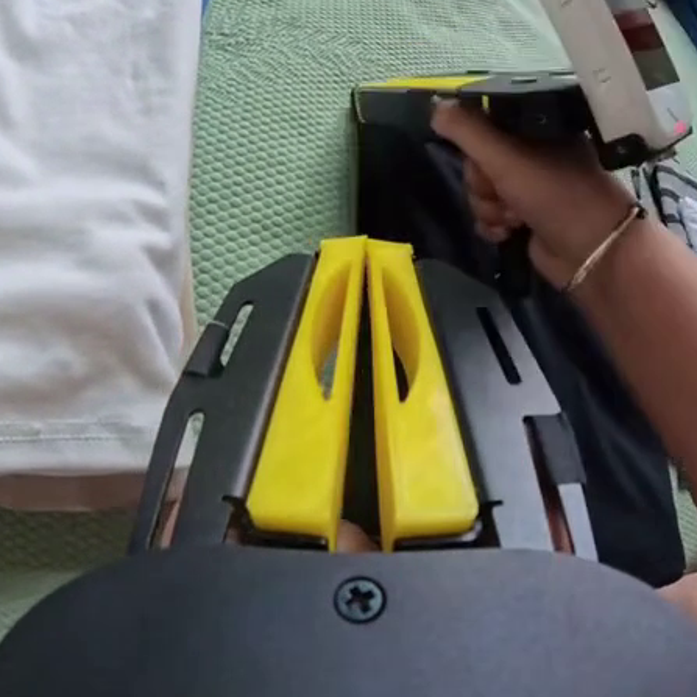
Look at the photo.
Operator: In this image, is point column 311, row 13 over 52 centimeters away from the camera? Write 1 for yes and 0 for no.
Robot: 0
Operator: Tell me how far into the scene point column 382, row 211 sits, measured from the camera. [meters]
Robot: Somewhere near 0.308 meters.
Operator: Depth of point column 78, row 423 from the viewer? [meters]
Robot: 0.164 meters, roughly.
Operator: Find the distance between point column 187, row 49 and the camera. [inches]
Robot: 8.3 inches from the camera.
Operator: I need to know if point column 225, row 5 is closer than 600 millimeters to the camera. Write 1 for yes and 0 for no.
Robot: 1
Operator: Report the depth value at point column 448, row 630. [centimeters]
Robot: 5.1 centimeters from the camera.
